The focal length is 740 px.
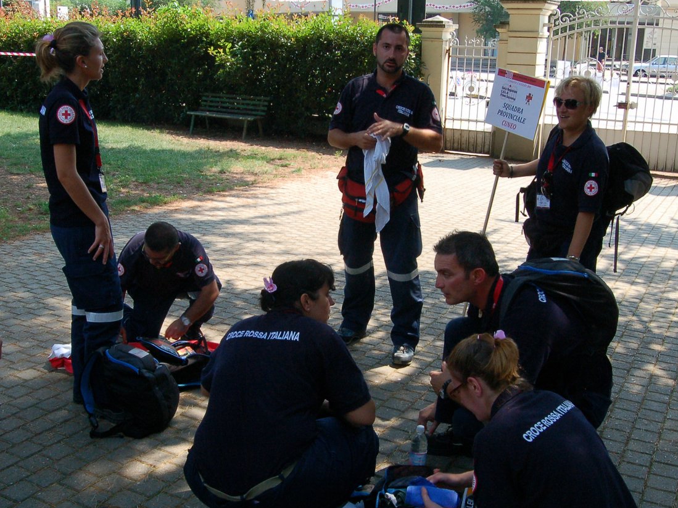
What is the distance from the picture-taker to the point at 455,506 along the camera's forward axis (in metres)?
3.06

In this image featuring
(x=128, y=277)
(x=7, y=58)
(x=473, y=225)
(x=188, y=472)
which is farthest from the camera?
(x=7, y=58)

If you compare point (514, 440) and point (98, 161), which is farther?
point (98, 161)

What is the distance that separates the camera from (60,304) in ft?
19.8

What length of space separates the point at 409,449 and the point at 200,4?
55.7 ft

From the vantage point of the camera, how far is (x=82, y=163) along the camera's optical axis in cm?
376

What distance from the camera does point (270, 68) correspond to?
15.7m

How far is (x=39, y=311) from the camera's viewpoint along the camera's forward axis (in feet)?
19.2

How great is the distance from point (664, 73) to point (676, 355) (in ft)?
30.2

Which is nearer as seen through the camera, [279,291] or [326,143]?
[279,291]

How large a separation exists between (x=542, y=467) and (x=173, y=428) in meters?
2.32

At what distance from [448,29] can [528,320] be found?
12.1 metres

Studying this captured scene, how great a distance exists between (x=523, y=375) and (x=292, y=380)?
3.10 ft

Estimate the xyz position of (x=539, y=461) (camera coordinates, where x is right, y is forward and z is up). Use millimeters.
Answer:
(654, 2416, -678)

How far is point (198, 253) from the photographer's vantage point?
4672 mm

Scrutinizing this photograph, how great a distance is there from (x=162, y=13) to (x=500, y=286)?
1557cm

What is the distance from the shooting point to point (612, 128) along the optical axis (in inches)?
526

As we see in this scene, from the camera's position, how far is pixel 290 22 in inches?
620

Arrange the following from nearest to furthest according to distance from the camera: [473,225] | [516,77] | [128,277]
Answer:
[128,277] < [516,77] < [473,225]

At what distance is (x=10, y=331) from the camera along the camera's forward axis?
5.41 m

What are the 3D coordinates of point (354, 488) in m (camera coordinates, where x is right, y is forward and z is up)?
(0.07, 3.20, -1.02)

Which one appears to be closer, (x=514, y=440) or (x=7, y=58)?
(x=514, y=440)

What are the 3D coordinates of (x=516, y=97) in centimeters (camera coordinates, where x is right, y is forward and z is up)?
(129, 542, 114)
